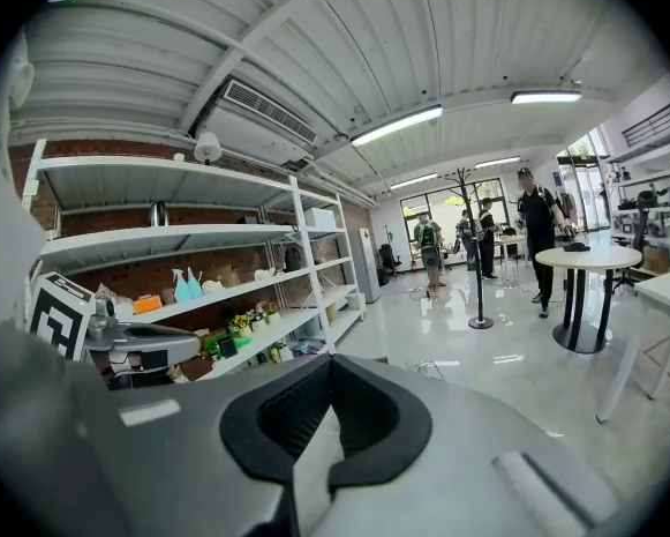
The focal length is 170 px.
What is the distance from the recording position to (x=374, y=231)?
5974 mm

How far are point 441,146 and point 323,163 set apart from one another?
2.46 m

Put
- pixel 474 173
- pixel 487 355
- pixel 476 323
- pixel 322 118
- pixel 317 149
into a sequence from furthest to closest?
1. pixel 474 173
2. pixel 317 149
3. pixel 322 118
4. pixel 476 323
5. pixel 487 355

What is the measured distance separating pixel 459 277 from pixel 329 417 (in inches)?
159.72

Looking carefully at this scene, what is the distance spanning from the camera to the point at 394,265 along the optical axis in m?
5.62

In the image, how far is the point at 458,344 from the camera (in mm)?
1372

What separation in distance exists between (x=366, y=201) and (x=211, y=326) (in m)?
4.95

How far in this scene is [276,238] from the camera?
1927 mm

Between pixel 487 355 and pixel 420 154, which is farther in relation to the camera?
pixel 420 154

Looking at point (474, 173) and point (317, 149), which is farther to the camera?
point (474, 173)

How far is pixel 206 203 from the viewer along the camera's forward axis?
4.637 feet

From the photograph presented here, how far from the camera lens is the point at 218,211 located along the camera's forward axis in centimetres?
155.4

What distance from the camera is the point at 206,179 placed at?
3.403 ft

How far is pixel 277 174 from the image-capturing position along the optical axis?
241.4 centimetres

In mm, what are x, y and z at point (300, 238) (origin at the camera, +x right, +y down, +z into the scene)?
(-368, -322, 1826)

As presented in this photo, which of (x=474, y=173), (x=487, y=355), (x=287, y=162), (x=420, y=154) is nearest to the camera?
(x=487, y=355)

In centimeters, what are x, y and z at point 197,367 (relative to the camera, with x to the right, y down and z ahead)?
(-74.4, 52.5, 70.7)

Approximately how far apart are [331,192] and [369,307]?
102.02 inches

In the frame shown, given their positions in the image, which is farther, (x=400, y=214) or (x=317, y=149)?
(x=400, y=214)

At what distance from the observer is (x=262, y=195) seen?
1.64m

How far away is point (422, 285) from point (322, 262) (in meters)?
2.83

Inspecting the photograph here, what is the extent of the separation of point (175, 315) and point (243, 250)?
94.2 cm

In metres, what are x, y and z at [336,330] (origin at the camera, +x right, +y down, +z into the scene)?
(0.014, 0.763, 2.044)
